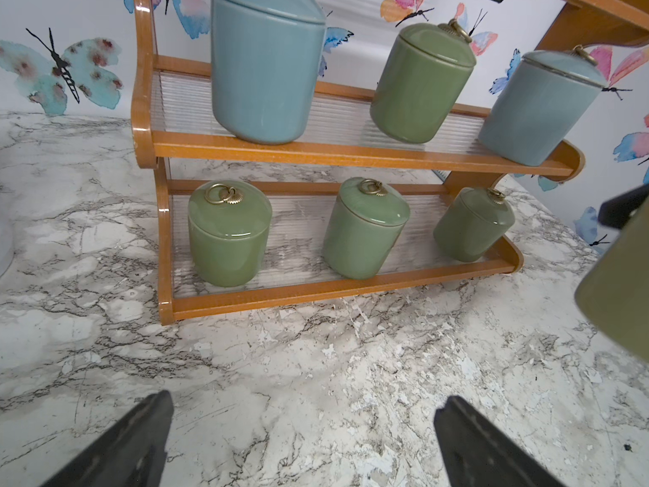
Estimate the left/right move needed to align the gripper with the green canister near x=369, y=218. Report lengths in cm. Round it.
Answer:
7 cm right.
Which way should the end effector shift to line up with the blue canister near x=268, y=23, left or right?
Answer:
Left.
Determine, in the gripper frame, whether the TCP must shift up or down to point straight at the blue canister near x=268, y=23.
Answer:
Up.
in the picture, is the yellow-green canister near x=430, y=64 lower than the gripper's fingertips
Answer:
No.
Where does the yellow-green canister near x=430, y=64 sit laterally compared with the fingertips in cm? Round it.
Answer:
11 cm right.
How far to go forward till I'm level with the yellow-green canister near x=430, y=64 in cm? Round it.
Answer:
21 cm.
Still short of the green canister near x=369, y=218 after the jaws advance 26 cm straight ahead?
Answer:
No.
